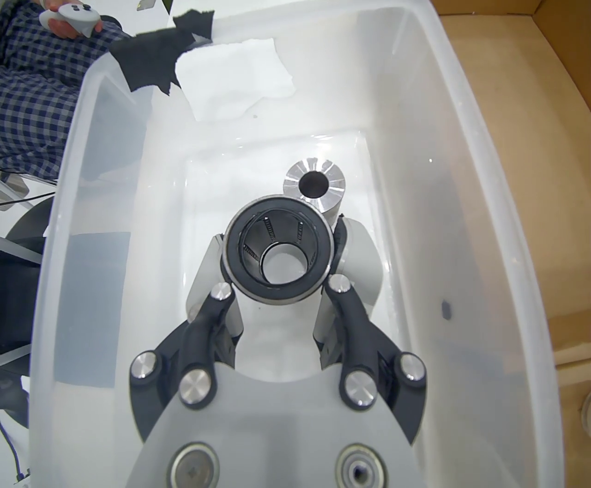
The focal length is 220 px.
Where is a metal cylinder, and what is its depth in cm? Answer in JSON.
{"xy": [312, 180], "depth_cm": 13.8}
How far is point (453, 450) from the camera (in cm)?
10.6
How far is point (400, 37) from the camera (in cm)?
11.5
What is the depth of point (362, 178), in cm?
18.3
